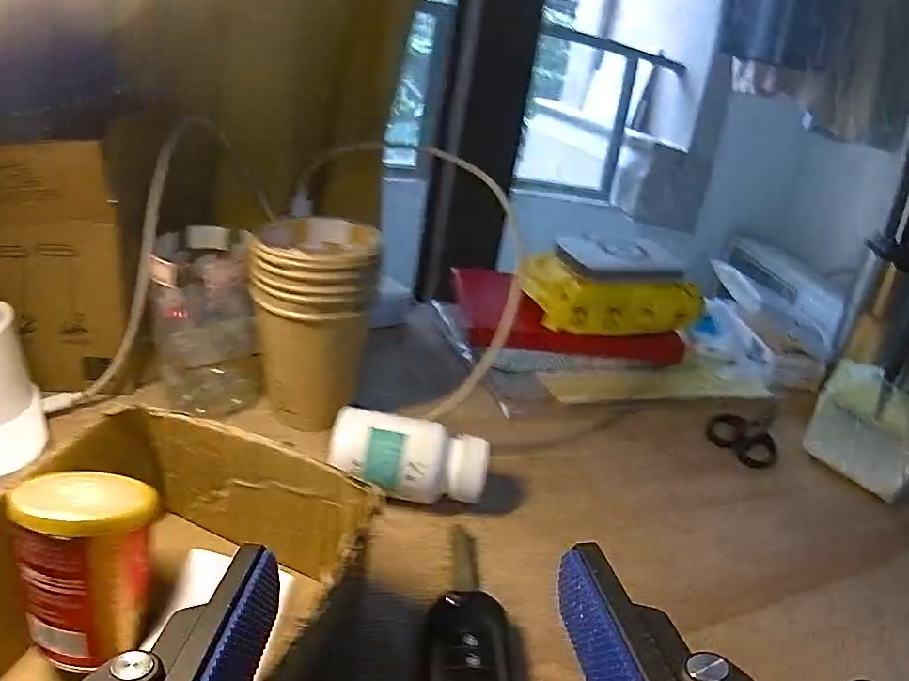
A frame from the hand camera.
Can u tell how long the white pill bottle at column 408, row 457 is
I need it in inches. around 3.1 in
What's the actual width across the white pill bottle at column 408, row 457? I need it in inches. around 1.6 in
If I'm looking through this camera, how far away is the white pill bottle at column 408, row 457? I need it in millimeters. around 281 mm
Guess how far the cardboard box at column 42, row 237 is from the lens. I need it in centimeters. around 27.8 cm
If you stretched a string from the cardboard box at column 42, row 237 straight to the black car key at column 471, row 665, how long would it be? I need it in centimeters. around 31.8 cm
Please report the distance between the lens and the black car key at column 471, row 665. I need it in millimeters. around 206 mm
